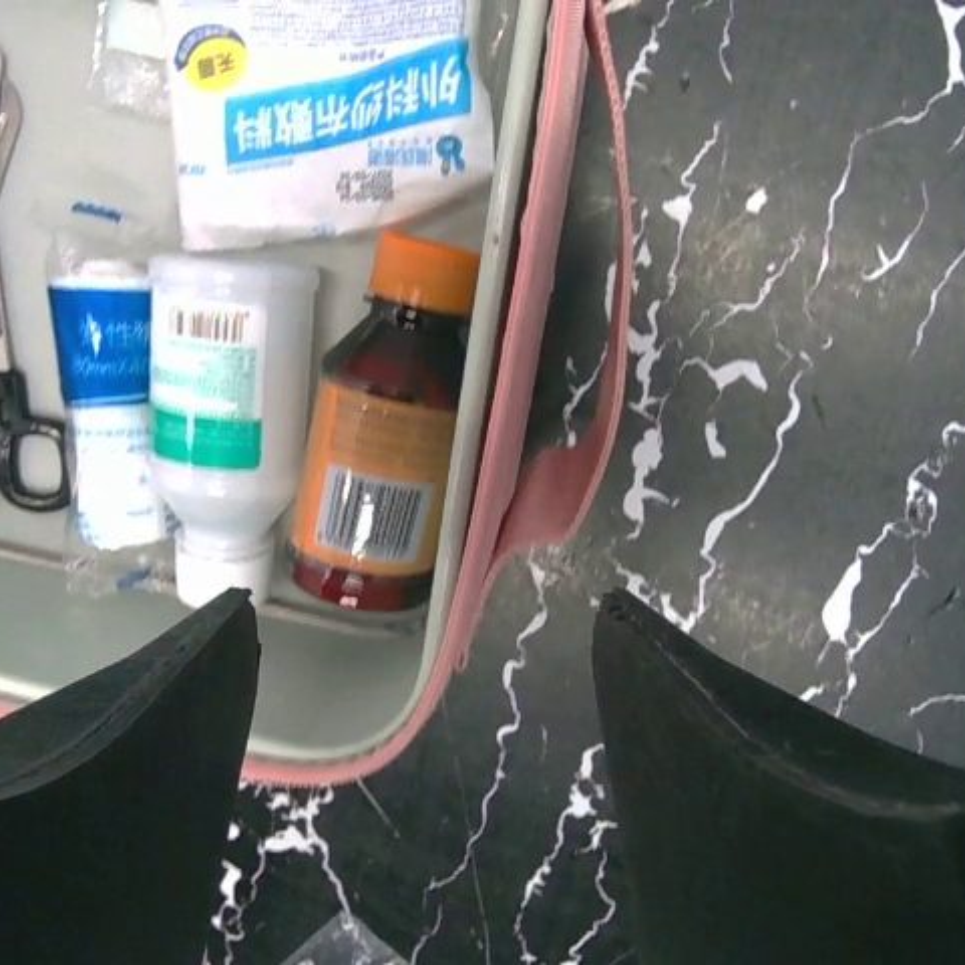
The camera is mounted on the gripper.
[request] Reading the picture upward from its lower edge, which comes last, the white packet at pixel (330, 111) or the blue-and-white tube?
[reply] the white packet
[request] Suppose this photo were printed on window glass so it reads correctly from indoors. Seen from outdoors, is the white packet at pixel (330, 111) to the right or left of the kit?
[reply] right
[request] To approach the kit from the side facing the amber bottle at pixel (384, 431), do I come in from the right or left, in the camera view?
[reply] left
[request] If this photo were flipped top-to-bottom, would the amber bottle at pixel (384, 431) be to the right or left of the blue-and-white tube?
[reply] right
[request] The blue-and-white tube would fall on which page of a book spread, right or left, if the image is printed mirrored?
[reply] right
